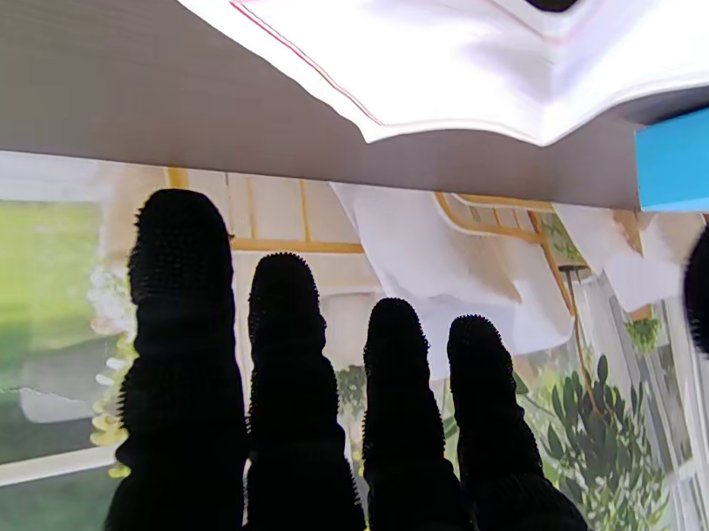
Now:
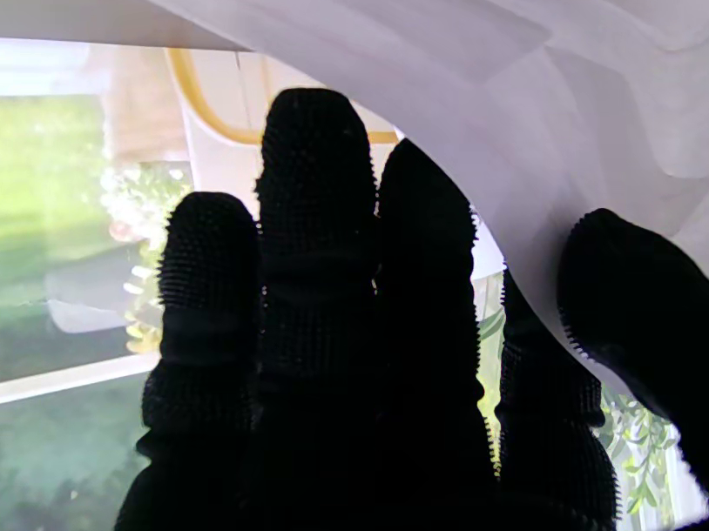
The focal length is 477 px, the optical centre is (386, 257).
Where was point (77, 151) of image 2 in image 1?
[73, 250]
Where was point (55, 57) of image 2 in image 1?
[67, 171]
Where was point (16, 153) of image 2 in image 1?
[16, 250]
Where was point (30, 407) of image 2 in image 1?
out of view
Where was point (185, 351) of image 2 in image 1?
on the gripper
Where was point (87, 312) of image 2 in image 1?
[57, 402]
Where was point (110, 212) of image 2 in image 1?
[94, 306]
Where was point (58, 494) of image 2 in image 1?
out of view
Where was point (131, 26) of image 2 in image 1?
[141, 149]
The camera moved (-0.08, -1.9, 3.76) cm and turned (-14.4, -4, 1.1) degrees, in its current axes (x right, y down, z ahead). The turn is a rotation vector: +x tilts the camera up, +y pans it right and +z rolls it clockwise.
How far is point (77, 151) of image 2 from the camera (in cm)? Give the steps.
Match in image 1: (73, 250)
Lens distortion: small
Without the rotation = (73, 250) rotated by (14.4, 4, -1.1) degrees = (108, 136)
Parallax in x = 108 - 77 = 31 px
Pixels from centre = 108 - 386 = -278 px
Depth = (focal length × move right - pixels from centre × move ahead) / parallax = (477 × (-0.08) - (-278) × 3.76) / 31 = (-38.16 - (-1045.28)) / 31 = 1007.12 / 31 = 32.5 cm
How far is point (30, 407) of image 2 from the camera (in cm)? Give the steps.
Match in image 1: out of view, so can't triangulate
Depth ≈ 30.0 cm
